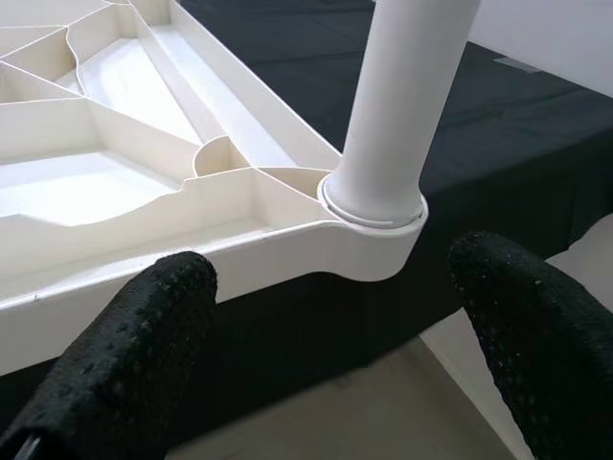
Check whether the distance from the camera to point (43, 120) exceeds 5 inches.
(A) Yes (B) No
A

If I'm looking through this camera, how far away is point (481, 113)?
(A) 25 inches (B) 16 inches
B

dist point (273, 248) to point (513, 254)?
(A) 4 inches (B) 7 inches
A

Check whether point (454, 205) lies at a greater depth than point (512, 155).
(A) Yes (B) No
B

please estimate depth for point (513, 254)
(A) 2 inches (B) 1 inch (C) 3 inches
C

